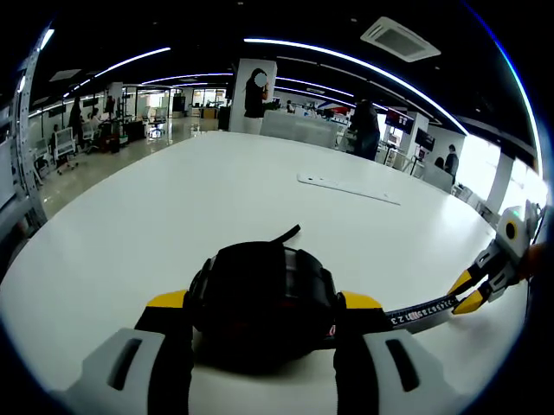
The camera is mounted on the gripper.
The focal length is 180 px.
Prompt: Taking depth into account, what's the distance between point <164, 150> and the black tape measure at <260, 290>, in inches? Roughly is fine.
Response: 24 inches

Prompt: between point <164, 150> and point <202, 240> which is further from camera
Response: point <164, 150>

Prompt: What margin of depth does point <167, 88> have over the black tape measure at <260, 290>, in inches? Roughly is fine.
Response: 172 inches

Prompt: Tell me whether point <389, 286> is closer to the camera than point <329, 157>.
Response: yes

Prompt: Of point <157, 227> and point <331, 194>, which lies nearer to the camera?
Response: point <157, 227>

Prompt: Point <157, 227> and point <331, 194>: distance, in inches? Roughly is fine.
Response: 13 inches

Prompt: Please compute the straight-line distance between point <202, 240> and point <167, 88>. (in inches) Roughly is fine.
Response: 273 inches

